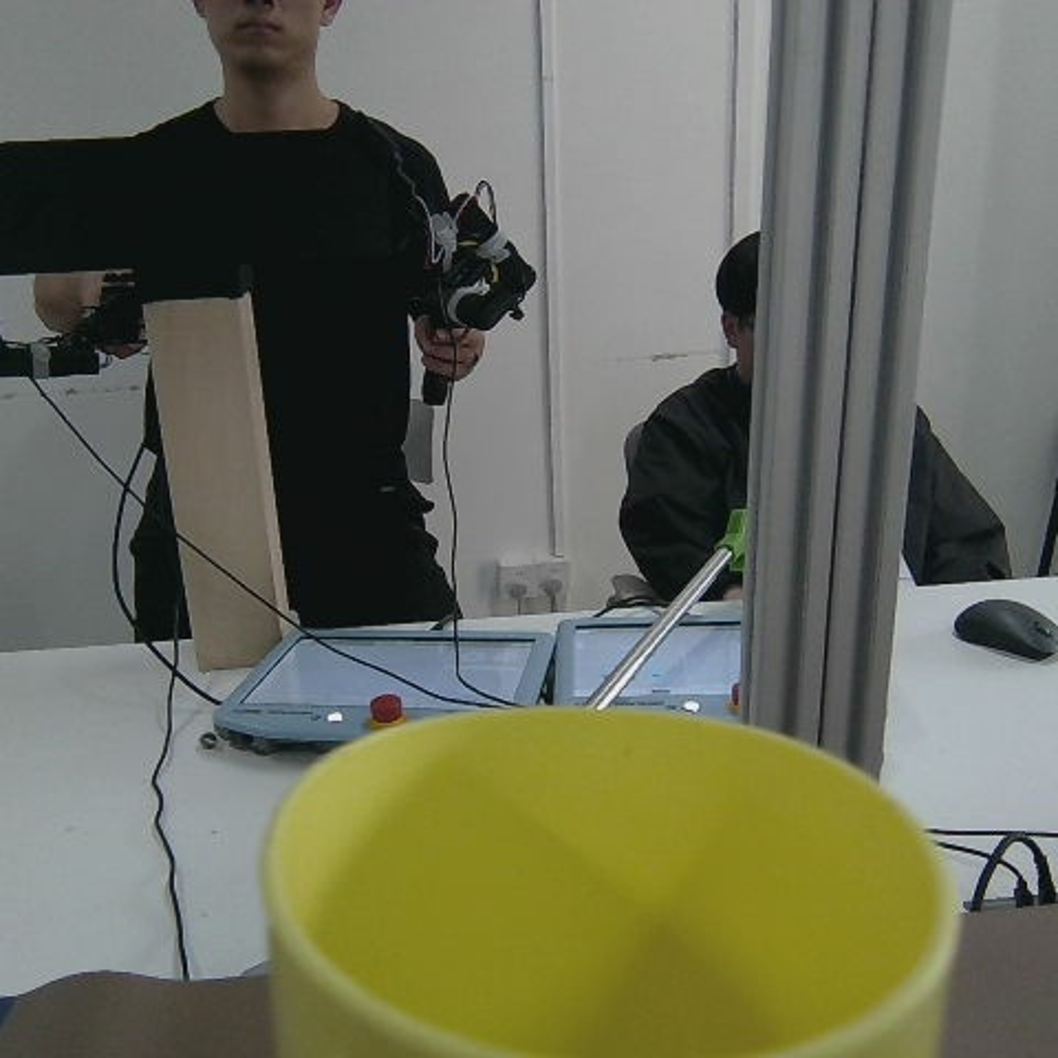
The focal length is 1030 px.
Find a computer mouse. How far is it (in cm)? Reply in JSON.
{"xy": [1006, 627], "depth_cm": 107.8}
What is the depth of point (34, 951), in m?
0.704
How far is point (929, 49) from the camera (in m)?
0.392
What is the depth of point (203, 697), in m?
1.058
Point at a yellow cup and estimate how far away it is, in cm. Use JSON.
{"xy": [613, 882], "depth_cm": 14.0}
